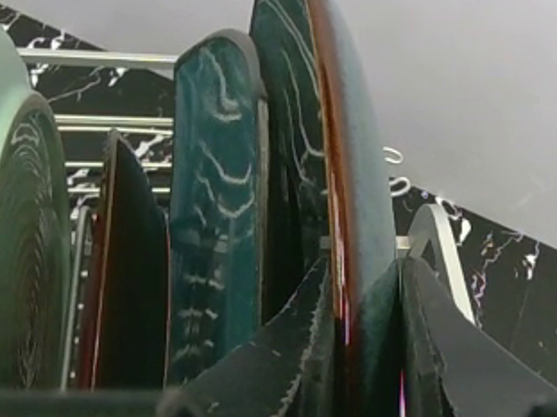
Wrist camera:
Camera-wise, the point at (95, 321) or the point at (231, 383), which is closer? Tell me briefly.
Going with the point at (231, 383).
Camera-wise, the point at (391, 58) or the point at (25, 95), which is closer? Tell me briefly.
Going with the point at (25, 95).
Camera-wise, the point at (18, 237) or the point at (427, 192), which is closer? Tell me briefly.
Going with the point at (18, 237).
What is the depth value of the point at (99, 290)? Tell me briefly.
The camera is 181 millimetres from the point at (99, 290).
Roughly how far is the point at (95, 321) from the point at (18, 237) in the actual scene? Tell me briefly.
It comes to 42 millimetres.
